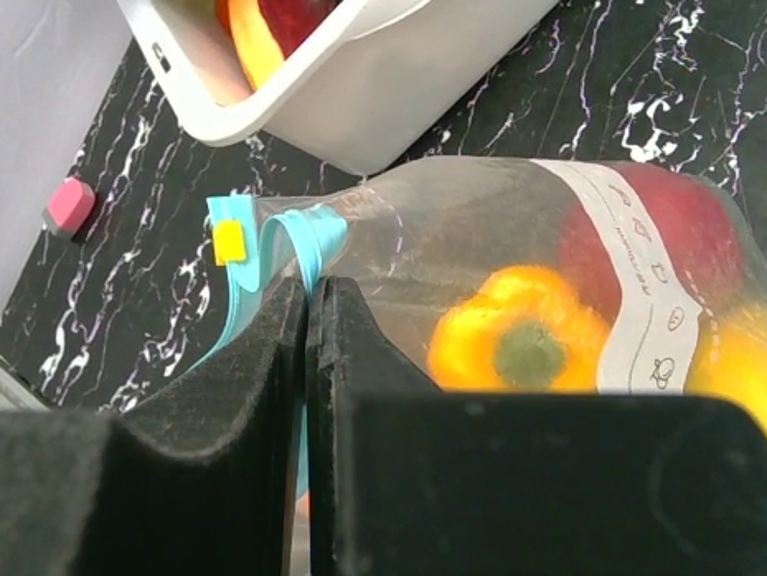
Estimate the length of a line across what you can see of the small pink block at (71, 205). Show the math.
Physical span ≈ 5.6 cm
Opposite edges: (54, 233), (84, 184)
Apparent span = sqrt((84 - 54)^2 + (233 - 184)^2) = 57 px
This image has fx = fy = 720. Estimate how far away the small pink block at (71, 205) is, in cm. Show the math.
Depth = focal length * physical span / apparent span = 720 * 5.6 / 57 = 70.7 cm
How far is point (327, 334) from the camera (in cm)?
11.1
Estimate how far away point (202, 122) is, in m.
0.41
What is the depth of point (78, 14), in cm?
76.4
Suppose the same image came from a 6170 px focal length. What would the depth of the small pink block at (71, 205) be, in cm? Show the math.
Depth = focal length * physical span / apparent span = 6170 * 5.6 / 57 = 606.2 cm
